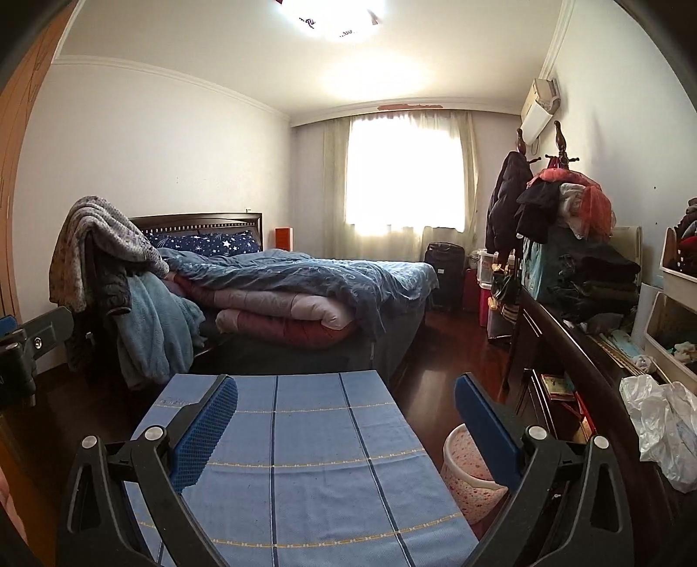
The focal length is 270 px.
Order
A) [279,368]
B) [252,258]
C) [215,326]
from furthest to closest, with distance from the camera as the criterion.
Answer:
[252,258]
[215,326]
[279,368]

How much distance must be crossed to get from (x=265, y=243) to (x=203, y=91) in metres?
2.167

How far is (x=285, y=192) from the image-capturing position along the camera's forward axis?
358.8 centimetres

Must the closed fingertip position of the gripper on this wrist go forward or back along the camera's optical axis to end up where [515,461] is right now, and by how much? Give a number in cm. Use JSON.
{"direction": "back", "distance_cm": 7.2}

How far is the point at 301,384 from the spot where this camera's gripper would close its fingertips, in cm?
55.4

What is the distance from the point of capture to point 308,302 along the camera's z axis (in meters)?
0.802

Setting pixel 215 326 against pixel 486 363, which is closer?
pixel 215 326

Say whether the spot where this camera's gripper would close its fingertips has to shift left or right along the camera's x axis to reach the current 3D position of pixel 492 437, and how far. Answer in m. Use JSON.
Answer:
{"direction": "right", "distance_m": 0.049}

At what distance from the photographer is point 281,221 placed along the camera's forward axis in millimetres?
3611

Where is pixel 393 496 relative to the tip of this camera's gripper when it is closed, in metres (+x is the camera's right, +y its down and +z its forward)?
(0.074, 0.265, 0.192)

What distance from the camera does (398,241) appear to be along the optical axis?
10.625 feet

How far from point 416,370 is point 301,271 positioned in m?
1.166

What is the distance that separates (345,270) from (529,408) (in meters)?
0.923

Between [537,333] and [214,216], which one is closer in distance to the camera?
[537,333]

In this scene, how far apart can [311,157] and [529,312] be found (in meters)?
3.462

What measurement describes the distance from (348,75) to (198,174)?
1.934m

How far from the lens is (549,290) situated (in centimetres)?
77.7

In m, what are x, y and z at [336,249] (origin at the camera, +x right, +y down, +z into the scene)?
(-0.110, -0.677, 3.594)

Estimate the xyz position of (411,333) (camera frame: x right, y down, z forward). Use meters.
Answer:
(0.432, 0.215, 1.671)

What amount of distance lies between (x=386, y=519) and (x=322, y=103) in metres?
3.998

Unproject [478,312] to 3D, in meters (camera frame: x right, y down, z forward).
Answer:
(1.502, 0.146, 2.729)

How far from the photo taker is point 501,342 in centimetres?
195.3

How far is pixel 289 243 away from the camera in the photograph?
3.358 m

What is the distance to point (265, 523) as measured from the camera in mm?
265

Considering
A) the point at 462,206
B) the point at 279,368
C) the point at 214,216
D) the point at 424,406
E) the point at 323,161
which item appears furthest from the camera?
the point at 323,161

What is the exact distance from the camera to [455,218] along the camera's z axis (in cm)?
289.9
